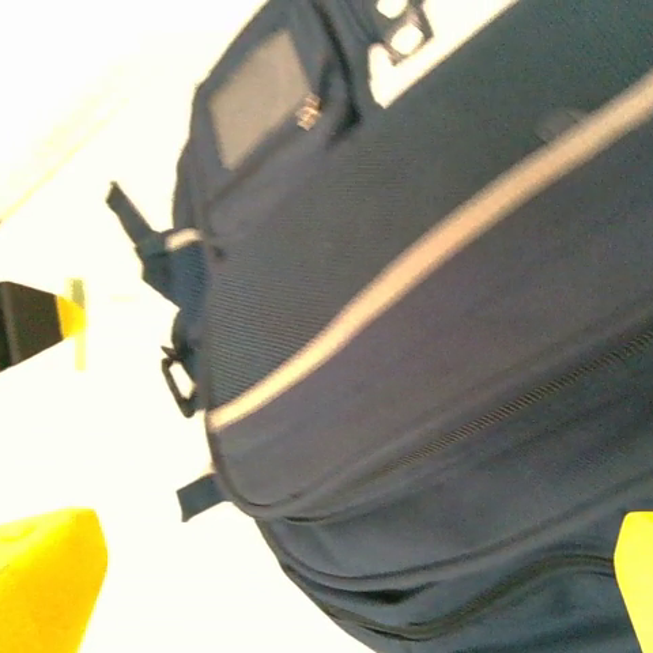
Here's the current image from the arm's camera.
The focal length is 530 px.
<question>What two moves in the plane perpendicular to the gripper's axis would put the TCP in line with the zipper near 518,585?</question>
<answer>To line the gripper up with the zipper near 518,585, it should move 5.8 cm right and 10.0 cm down.</answer>
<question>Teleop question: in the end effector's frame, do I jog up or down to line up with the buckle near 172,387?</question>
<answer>In the gripper's own frame, pointing straight at the buckle near 172,387 requires the gripper to move down.</answer>
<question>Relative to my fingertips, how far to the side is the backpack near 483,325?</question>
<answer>The side offset from the fingertips to the backpack near 483,325 works out to 3.7 cm right.</answer>
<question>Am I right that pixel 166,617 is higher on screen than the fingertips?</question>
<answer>No.</answer>
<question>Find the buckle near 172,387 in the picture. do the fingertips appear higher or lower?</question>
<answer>In the picture, the fingertips appear lower than the buckle near 172,387.</answer>
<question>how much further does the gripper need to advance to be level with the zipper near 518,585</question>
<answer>Along where the gripper points, the separation between its tips and the zipper near 518,585 is 6.6 cm.</answer>
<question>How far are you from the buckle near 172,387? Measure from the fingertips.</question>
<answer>The Euclidean distance from the gripper fingertips to the buckle near 172,387 is 35.3 cm.</answer>
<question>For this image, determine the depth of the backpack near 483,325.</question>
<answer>The depth of the backpack near 483,325 is 16.3 cm.</answer>
